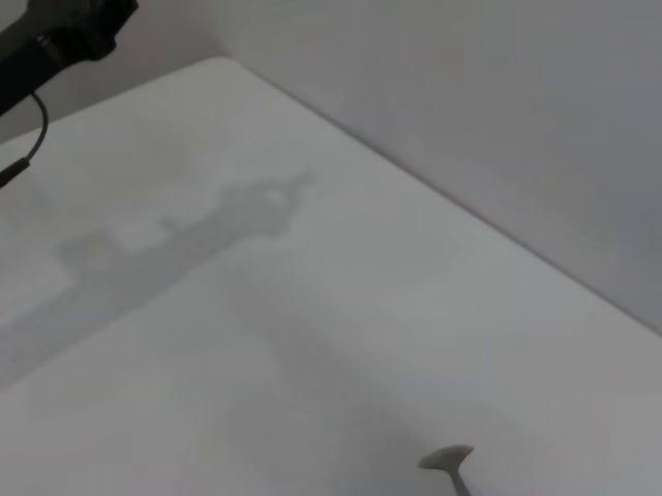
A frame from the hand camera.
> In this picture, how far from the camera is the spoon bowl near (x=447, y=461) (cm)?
40.2 centimeters
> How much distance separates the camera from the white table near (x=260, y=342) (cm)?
47.3 centimeters
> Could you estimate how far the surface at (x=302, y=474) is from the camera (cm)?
40.1 centimeters
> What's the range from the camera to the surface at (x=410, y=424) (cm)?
42.1 centimeters
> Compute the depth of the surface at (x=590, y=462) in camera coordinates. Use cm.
39.7 centimeters
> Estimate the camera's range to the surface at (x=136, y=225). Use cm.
57.1 centimeters
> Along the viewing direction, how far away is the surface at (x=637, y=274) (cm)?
43.9 centimeters
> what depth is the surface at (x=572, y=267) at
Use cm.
48.8 centimeters
